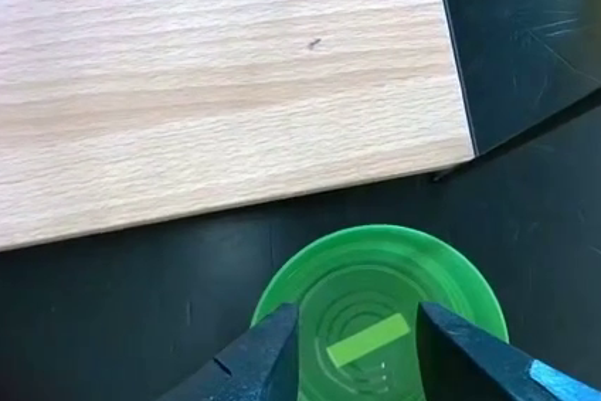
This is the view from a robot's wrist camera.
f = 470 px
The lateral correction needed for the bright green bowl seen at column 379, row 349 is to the right.
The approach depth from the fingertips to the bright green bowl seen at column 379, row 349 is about 4.5 in.
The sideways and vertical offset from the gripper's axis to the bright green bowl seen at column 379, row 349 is 0.7 in to the right and 3.1 in down.
